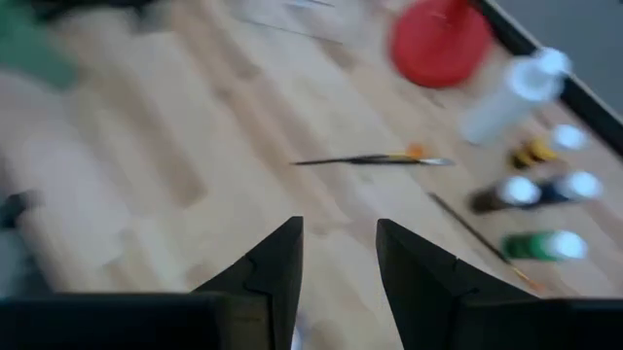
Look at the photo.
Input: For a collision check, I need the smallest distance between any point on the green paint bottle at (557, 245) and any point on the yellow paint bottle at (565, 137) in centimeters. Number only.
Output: 8.6
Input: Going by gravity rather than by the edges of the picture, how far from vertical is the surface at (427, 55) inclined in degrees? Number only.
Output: 80
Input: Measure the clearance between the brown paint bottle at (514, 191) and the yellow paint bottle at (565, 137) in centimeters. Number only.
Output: 5.4
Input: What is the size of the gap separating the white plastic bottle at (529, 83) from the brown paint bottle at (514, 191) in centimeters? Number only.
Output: 6.6
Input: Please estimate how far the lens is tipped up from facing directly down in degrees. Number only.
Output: 15
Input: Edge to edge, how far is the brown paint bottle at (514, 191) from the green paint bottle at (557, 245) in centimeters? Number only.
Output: 3.2
